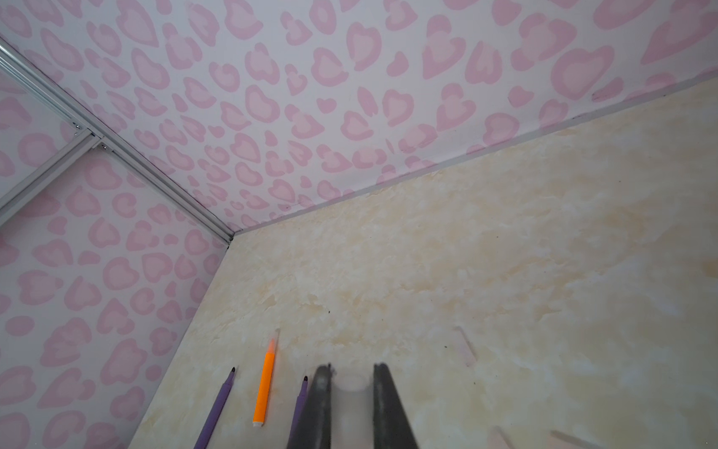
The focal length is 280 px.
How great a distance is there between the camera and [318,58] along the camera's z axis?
1.544 feet

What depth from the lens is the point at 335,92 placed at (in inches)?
19.96

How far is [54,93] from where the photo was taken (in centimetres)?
57.9

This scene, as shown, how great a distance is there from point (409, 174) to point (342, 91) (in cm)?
20.2

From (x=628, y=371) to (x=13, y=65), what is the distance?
3.465 ft

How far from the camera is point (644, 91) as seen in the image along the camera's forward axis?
42.8 centimetres

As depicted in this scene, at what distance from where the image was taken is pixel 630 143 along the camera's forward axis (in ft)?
1.244

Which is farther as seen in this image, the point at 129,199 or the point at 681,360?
the point at 129,199

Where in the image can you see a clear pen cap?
(350, 406)

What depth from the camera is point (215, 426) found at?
458 millimetres

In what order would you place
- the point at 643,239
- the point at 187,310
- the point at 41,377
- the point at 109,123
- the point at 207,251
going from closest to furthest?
the point at 643,239 → the point at 41,377 → the point at 109,123 → the point at 187,310 → the point at 207,251

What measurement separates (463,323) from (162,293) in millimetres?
735

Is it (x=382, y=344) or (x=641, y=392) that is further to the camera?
(x=382, y=344)

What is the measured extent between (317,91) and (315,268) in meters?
0.314

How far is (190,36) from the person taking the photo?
47.6 centimetres

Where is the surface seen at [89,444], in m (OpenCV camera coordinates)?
(-0.545, 0.415, 0.555)

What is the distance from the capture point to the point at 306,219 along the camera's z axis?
0.681 metres

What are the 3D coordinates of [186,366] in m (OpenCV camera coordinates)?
(-0.366, 0.280, 0.589)
